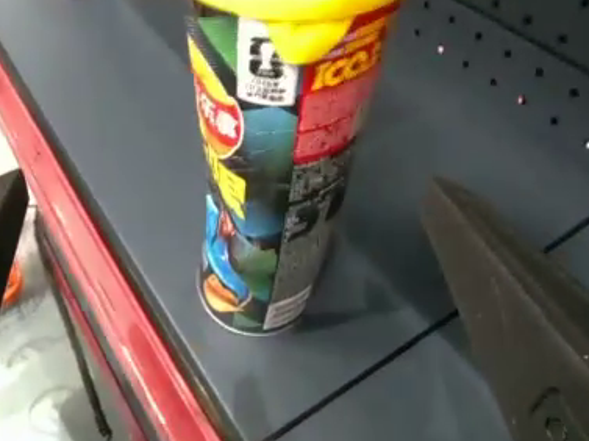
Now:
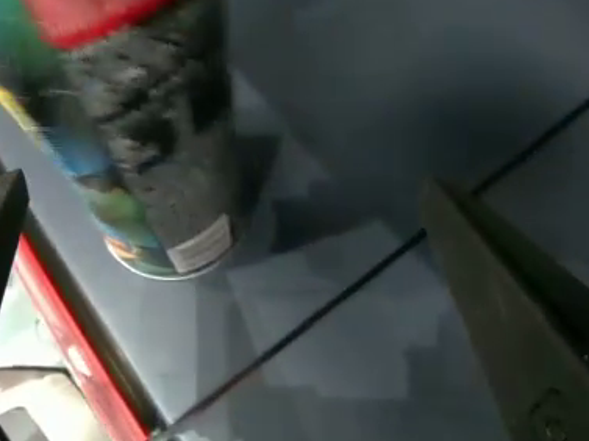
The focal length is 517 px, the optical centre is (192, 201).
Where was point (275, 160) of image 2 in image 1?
[332, 253]
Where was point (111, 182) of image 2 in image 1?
[271, 244]
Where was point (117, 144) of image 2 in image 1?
[290, 220]
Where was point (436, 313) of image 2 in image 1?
[457, 380]
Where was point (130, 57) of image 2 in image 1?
[321, 171]
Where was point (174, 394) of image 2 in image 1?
[253, 425]
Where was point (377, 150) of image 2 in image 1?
[410, 254]
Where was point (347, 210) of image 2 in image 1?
[388, 296]
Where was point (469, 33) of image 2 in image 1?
[477, 176]
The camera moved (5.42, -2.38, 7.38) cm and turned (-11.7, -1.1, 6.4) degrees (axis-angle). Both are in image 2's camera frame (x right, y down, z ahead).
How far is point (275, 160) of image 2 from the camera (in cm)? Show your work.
Same point in image 1: (332, 253)
Lens distortion: small
Corrected for the turn = (332, 253) rotated by (11.7, 1.1, -6.4) degrees = (342, 131)
Shift in x = 342 - 275 = 67 px
Pixels from centre = 342 - 192 = 150 px
Depth = (focal length × move right - pixels from centre × move ahead) / shift = (517 × 5.42 - 150 × 7.38) / 67 = (2802.14 - 1107) / 67 = 1695.14 / 67 = 25.3 cm
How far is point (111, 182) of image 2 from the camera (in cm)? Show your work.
Same point in image 1: (271, 244)
Lens distortion: small
Corrected for the turn = (271, 244) rotated by (11.7, 1.1, -6.4) degrees = (280, 128)
Shift in x = 280 - 111 = 169 px
Pixels from centre = 280 - 192 = 88 px
Depth = (focal length × move right - pixels from centre × move ahead) / shift = (517 × 5.42 - 88 × 7.38) / 169 = (2802.14 - 649.44) / 169 = 2152.7 / 169 = 12.7 cm
